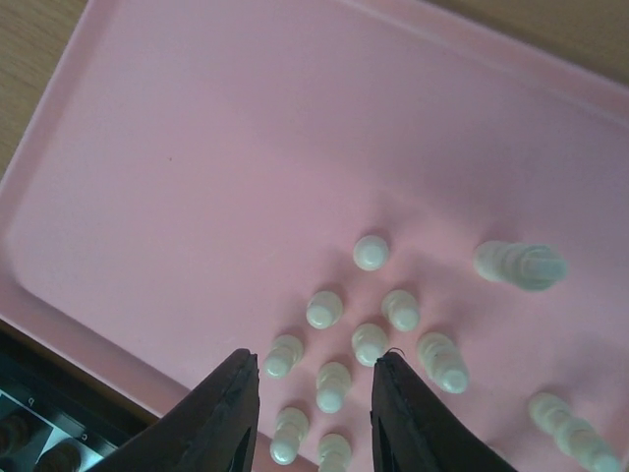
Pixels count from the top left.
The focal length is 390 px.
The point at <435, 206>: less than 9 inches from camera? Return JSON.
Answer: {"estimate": true}
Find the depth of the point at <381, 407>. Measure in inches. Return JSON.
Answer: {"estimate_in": 3.5}
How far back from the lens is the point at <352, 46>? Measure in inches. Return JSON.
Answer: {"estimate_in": 7.1}
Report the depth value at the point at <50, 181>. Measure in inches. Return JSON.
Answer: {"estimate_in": 7.8}
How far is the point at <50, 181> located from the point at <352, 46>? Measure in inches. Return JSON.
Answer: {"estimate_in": 6.6}
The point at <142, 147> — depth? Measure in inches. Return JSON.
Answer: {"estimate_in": 7.6}
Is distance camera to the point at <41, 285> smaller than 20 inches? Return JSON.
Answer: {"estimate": true}
